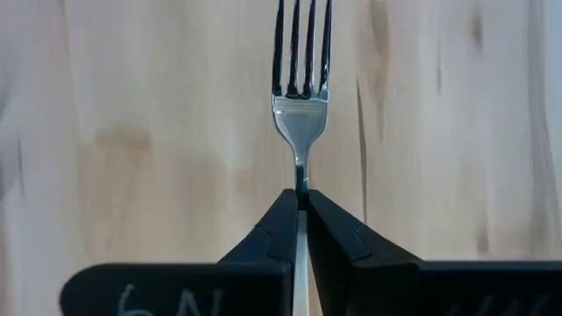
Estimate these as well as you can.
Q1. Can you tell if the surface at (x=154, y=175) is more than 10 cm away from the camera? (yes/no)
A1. Yes

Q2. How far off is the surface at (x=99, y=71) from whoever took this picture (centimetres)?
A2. 17.0 cm

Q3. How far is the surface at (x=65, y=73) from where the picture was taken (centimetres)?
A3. 16.8 cm

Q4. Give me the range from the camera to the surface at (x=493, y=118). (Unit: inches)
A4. 7.5 in

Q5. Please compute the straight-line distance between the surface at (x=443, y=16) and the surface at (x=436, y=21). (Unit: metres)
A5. 0.006 m

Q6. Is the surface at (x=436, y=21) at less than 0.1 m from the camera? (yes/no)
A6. No

